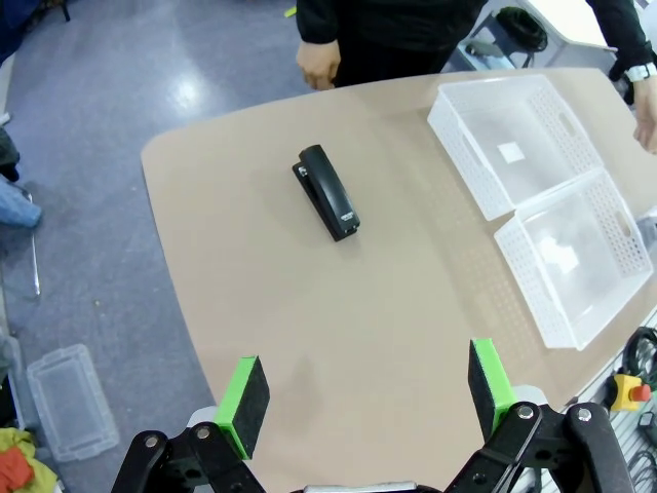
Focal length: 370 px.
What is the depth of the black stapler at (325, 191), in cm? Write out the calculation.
True size ≈ 11.7 cm
Opposite edges: (303, 151), (350, 234)
Size in pixels = √((350 − 303)² + (234 − 151)²) = 95 px
Distance = focal length × true size / size in pixels = 370 × 11.7 / 95 = 45.6 cm
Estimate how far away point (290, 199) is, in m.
0.479
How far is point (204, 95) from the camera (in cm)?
158.8
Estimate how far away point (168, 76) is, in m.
1.592
